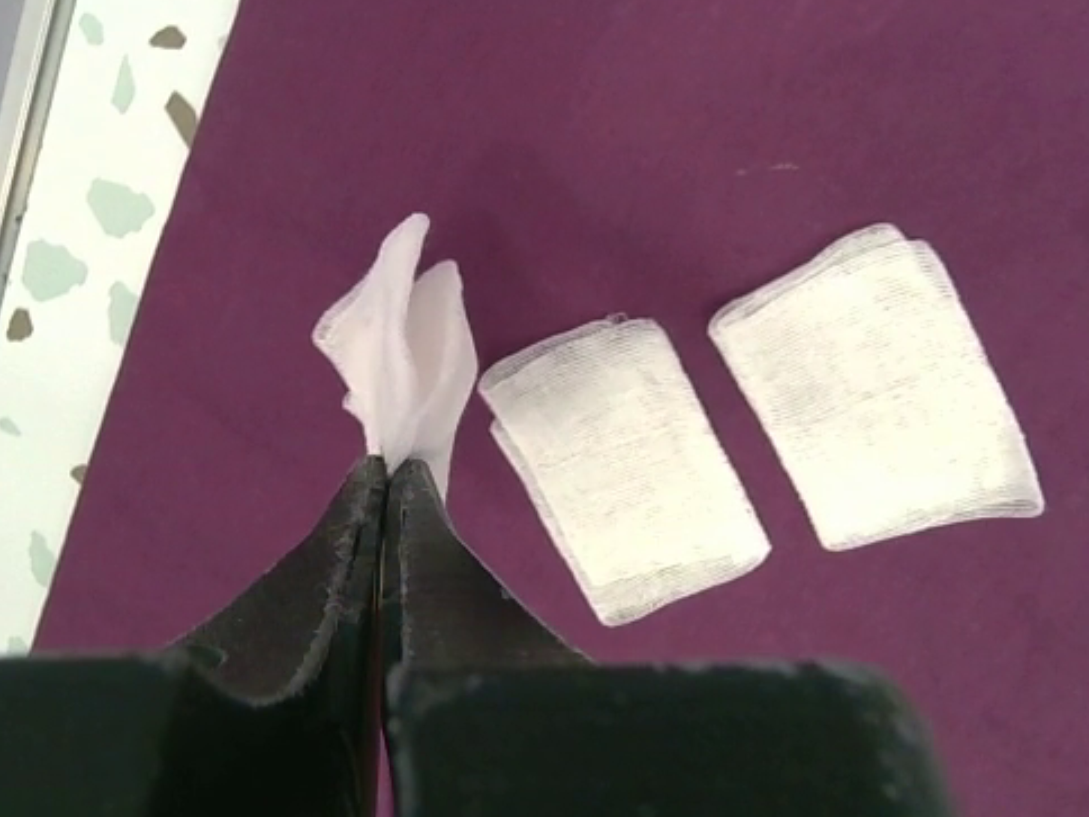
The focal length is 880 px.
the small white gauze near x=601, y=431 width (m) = 0.049
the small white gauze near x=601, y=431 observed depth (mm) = 218
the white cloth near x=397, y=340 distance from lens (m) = 0.150
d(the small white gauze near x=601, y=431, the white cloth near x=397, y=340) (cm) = 8.6
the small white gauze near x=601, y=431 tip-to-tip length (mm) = 74
